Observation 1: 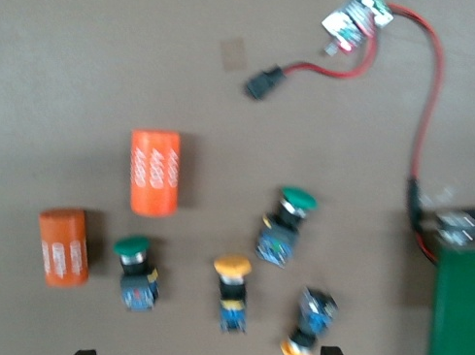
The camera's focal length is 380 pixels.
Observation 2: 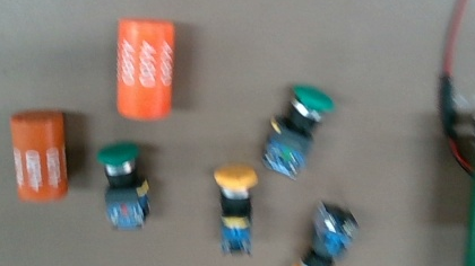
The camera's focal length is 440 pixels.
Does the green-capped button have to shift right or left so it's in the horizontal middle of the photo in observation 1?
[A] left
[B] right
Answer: B
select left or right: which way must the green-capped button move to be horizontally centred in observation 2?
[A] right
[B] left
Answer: A
